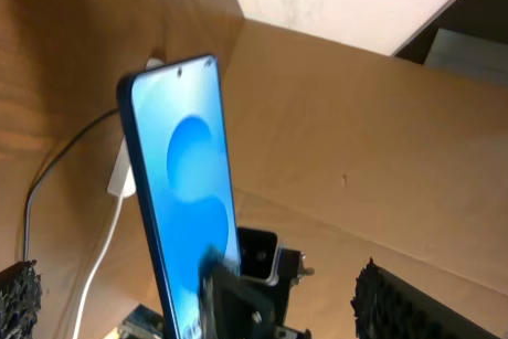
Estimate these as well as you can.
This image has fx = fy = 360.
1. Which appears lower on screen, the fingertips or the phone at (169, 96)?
The fingertips
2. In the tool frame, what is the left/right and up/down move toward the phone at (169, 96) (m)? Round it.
Left: 0.02 m and up: 0.02 m
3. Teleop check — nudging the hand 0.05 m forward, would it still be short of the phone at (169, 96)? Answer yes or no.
Yes
